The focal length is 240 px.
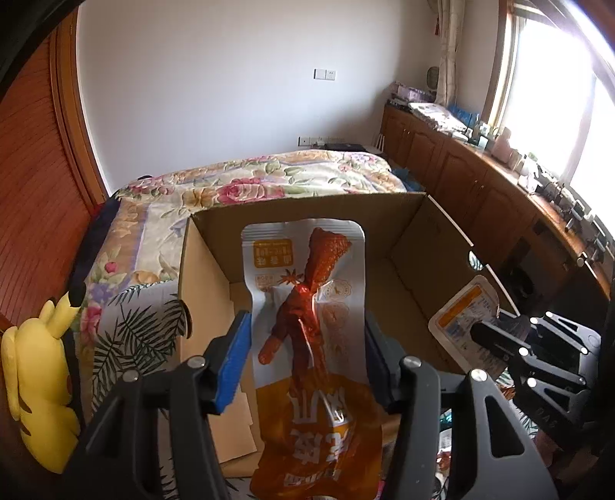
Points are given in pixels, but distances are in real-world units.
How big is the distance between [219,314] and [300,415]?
0.591 ft

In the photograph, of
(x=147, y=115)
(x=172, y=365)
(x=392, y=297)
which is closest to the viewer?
(x=172, y=365)

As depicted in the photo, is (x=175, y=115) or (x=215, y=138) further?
(x=215, y=138)

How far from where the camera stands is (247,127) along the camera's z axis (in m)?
1.642

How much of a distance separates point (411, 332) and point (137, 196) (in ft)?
3.690

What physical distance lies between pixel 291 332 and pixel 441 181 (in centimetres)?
168.1

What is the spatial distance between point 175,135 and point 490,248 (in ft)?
7.674

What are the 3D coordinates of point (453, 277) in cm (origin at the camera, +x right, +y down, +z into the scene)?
(18.7, 2.9, 25.6)

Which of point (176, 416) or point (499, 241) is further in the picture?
point (499, 241)

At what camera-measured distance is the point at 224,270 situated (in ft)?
0.982

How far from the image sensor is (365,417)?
90 millimetres

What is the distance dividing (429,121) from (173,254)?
169.8cm

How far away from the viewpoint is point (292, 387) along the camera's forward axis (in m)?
0.098

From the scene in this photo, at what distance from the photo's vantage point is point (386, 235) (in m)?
0.333

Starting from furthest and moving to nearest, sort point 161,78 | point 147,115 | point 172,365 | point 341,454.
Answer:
point 147,115 > point 161,78 > point 172,365 > point 341,454

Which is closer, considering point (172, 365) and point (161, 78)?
point (172, 365)

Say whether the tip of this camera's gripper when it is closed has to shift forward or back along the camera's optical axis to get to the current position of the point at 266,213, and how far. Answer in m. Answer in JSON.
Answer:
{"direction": "forward", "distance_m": 0.125}

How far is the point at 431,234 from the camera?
28.9 cm

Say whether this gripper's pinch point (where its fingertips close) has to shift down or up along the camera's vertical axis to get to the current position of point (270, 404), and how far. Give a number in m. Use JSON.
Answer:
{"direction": "down", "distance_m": 0.036}

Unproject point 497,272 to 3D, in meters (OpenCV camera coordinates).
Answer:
(1.126, 0.101, 1.041)

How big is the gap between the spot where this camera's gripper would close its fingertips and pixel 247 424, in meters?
0.165

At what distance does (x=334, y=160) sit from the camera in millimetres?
1168

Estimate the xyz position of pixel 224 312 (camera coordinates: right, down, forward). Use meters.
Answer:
(-0.097, 0.068, 0.265)

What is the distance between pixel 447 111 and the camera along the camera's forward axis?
1.317m

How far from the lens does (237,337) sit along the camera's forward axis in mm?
96

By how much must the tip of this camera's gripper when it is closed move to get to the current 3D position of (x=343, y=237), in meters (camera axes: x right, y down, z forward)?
(0.022, -0.045, 0.001)

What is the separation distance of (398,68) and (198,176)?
6.138 feet
